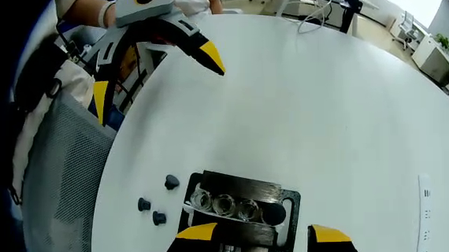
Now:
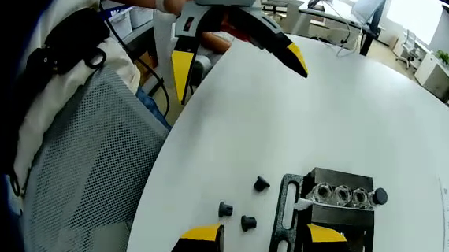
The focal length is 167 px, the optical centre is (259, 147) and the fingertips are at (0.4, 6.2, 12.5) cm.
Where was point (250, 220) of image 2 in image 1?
[158, 216]
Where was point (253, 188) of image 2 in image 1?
[165, 187]
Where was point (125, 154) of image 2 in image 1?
[86, 158]
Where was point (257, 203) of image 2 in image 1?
[167, 201]
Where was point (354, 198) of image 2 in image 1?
[240, 209]
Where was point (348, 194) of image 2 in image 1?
[233, 205]
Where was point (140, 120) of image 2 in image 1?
[93, 129]
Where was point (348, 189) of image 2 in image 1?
[232, 199]
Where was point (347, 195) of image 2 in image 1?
[232, 206]
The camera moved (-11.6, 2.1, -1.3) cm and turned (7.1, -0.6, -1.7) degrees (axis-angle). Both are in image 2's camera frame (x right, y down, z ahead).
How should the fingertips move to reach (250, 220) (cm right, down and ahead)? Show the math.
Match in image 1: (158, 216)
Lens distortion: too large to triangulate
Depth ≈ 17.1 cm
Right of the camera ≈ -1.0 cm
Down from the camera ≈ 8.0 cm
From the fingertips = (right, down, depth) − fingertips = (-1.0, 8.0, 17.1) − (0.4, 6.2, 12.5) = (-1.4, 1.8, 4.6) cm
Is that point where the fingertips would close? no
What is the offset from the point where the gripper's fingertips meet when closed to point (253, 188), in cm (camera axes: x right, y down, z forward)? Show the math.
Match in image 1: (165, 187)
Lens distortion: too large to triangulate
Depth ≈ 20.2 cm
Right of the camera ≈ -0.8 cm
Down from the camera ≈ 5.1 cm
From the fingertips = (right, down, depth) − fingertips = (-0.8, 5.1, 20.2) − (0.4, 6.2, 12.5) = (-1.2, -1.1, 7.7) cm
Is that point where the fingertips would close? no
